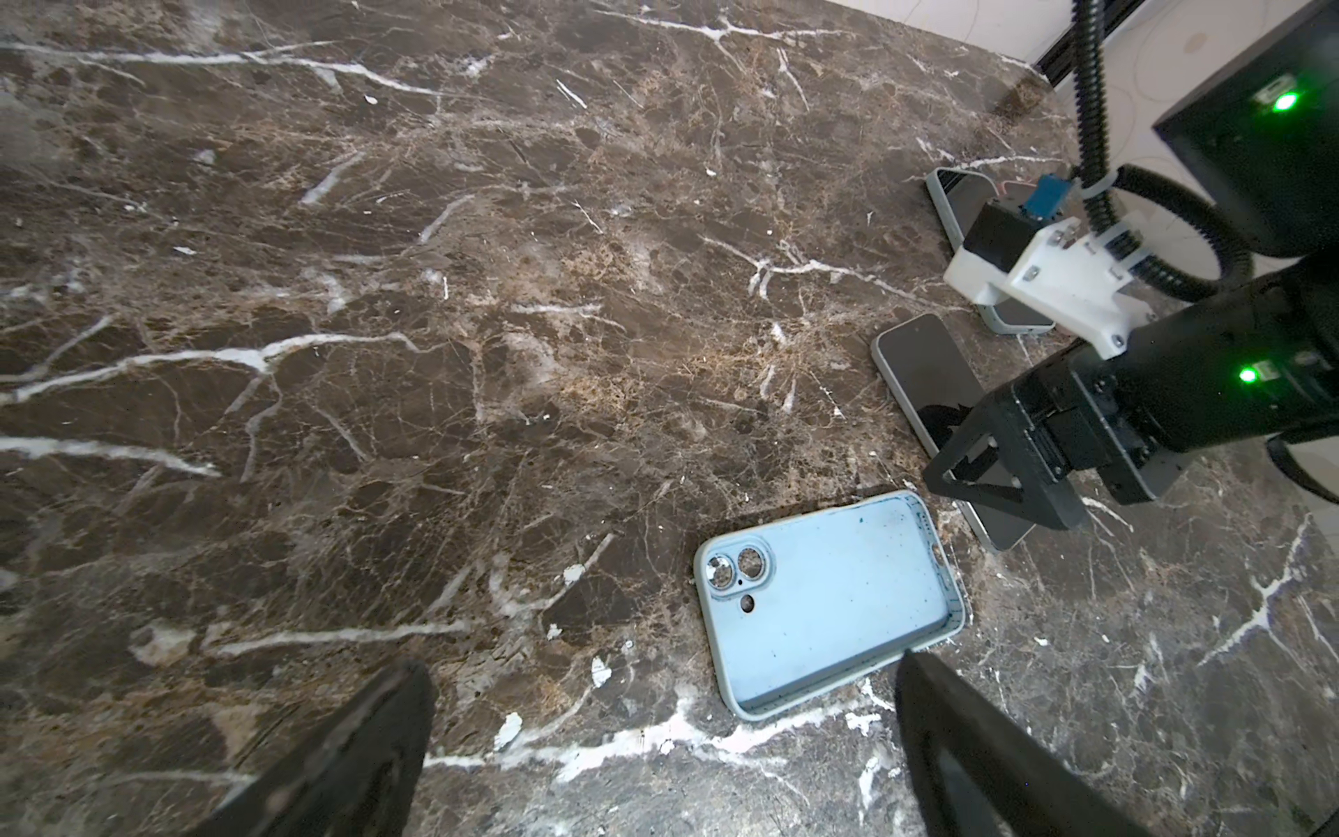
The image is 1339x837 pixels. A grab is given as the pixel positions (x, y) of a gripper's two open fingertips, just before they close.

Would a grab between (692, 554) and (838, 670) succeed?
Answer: No

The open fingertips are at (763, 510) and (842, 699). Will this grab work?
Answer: Yes

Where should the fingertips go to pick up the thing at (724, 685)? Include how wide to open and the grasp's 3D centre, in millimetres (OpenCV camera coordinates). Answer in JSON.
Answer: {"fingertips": [[807, 498], [867, 689]], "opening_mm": 90, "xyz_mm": [89, 82, 243]}

